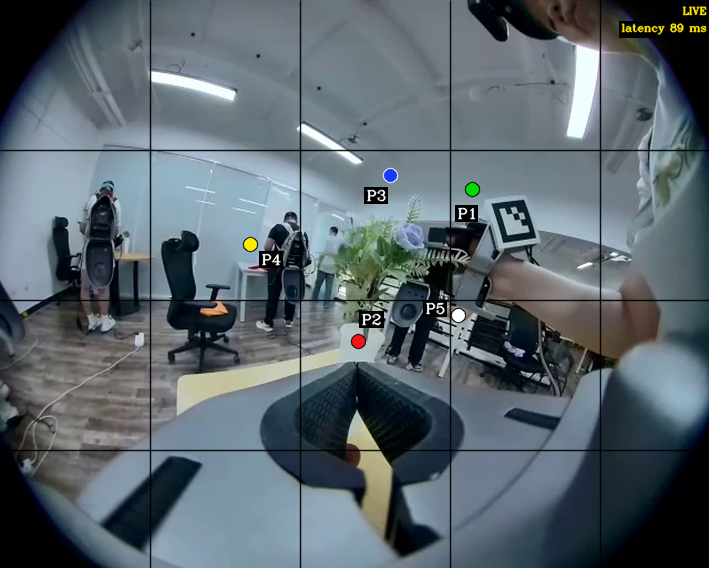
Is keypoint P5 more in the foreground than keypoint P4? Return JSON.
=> {"estimate": true}
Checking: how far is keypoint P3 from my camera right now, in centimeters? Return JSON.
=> {"estimate_cm": 384}
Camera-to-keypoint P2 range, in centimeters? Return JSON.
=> {"estimate_cm": 27}
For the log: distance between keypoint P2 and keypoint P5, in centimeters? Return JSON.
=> {"estimate_cm": 205}
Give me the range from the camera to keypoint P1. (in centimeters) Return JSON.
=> {"estimate_cm": 259}
